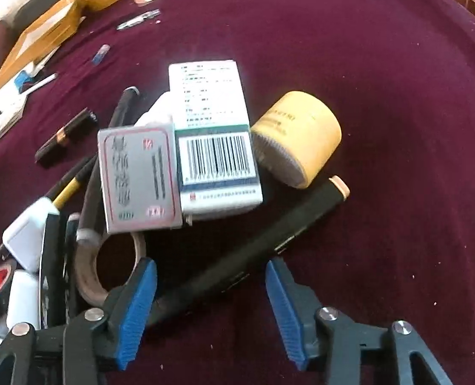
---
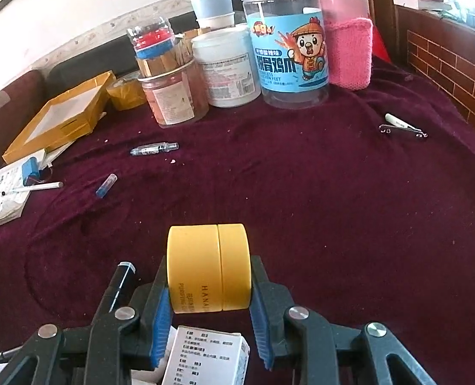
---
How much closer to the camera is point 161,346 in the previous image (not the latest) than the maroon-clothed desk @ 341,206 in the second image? 8.1 centimeters
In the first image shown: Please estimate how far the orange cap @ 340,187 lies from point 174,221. 8.3 centimeters
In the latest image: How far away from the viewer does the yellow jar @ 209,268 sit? 9.5 centimeters
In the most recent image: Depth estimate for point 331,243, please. 18.0 centimeters
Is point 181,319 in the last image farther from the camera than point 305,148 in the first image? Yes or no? yes
